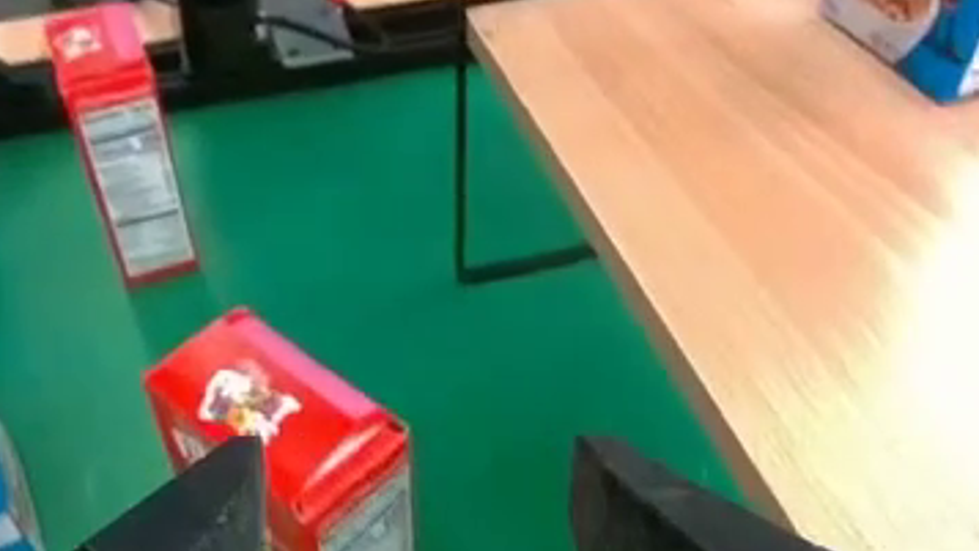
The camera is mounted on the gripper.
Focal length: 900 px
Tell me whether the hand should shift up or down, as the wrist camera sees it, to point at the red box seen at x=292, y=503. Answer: Down
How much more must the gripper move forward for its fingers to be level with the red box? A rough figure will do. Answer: About 10 cm
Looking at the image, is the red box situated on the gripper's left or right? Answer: Left
